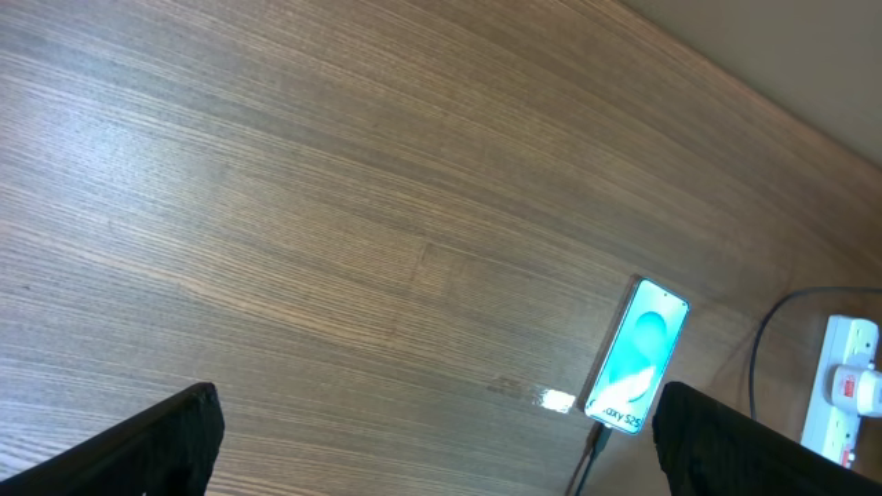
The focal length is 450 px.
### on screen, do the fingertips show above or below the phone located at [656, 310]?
The fingertips appear below the phone located at [656, 310] in the image.

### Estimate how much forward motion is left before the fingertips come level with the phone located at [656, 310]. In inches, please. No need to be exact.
Something like 12 inches.

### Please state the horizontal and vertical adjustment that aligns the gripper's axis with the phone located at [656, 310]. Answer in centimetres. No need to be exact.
Shift 21 centimetres to the right and 18 centimetres down.

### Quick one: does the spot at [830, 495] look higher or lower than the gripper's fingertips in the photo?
In the photo, the spot at [830, 495] appears lower than the gripper's fingertips.

